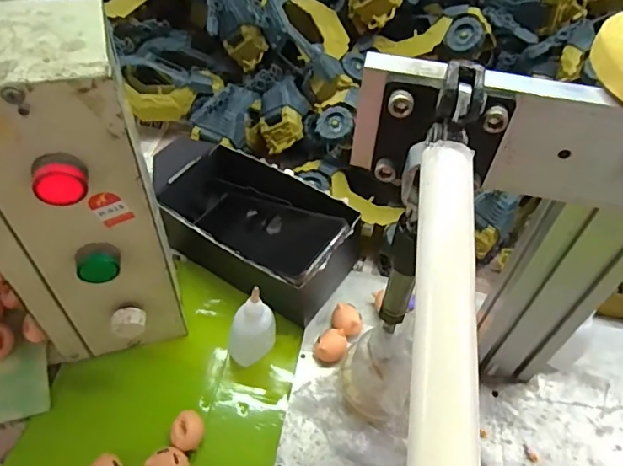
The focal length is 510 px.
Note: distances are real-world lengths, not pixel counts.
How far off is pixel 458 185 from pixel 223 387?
1.097 ft

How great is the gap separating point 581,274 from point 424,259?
0.669 feet

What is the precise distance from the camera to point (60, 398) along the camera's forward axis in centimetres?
44.0

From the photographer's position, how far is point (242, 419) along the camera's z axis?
43.0 cm

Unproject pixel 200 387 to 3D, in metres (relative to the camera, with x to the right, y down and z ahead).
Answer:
(-0.098, 0.136, 0.452)

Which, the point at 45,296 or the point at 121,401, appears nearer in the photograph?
the point at 45,296

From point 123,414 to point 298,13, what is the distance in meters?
0.44

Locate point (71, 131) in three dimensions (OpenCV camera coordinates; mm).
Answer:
(-129, -54, 276)

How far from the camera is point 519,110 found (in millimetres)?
227

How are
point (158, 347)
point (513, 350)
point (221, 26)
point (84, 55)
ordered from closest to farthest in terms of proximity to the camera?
point (84, 55)
point (513, 350)
point (158, 347)
point (221, 26)

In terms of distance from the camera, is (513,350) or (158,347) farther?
(158,347)

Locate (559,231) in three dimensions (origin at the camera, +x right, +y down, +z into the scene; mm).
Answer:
(148, -1, 301)

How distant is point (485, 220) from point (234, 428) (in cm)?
30.3

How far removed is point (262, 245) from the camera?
634 mm

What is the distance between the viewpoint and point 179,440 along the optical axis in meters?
0.40

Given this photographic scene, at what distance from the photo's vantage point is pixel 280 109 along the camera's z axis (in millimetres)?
567

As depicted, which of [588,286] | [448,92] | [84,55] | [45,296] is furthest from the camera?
[45,296]

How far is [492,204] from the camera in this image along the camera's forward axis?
497mm

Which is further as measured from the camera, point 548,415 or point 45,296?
point 548,415

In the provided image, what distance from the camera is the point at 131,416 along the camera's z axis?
43.1 cm

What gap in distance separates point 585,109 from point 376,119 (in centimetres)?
9.3

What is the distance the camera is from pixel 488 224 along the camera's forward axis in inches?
19.76

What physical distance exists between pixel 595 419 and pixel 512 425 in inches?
2.96
